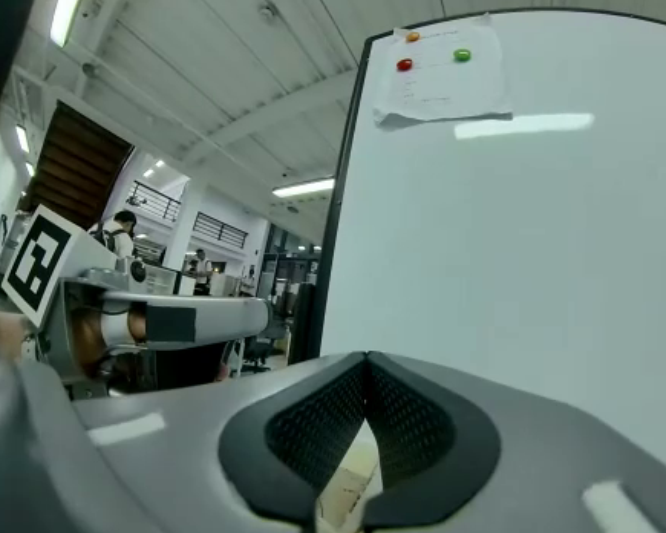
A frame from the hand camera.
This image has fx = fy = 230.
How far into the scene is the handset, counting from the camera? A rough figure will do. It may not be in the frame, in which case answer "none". none
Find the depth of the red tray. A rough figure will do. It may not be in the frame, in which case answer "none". none
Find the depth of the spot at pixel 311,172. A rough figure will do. The camera's distance to the spot at pixel 311,172 comes out to 301 cm.
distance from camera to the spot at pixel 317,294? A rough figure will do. The camera's distance to the spot at pixel 317,294 comes out to 29 cm.
